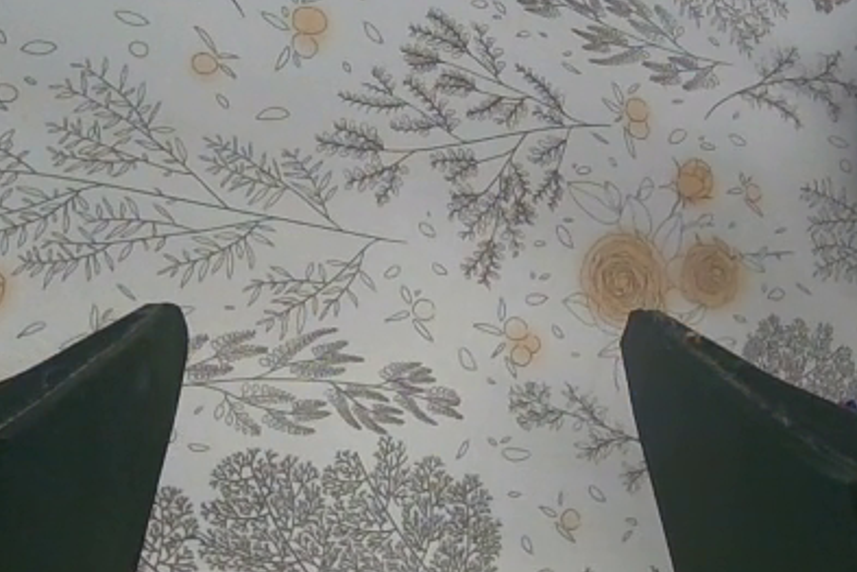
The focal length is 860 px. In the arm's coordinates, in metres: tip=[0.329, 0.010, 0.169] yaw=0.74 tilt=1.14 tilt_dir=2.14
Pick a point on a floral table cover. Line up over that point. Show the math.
Floral table cover: pixel (419, 36)
Going straight down, the gripper lands at: (257, 373)
Offset right in the picture ≈ 0.056 m
Offset up in the picture ≈ 0.128 m
Picture right, in the arm's axes = (cos(yaw), sin(yaw)) = (cos(0.74), sin(0.74)) = (0.738, 0.674)
Picture up, in the arm's axes = (-sin(yaw), cos(yaw)) = (-0.674, 0.738)
Move = offset right × picture right + offset up × picture up = 0.056 × (0.738, 0.674) + 0.128 × (-0.674, 0.738) = (-0.045, 0.132) m
Goal = tip + move = (0.329, 0.010) + (-0.045, 0.132) = (0.284, 0.142) m
Length of the move = √((-0.045)² + 0.132²) = 0.139 m
Lined up before the move (within 0.02 m)? 0.139 ≥ 0.02, so no
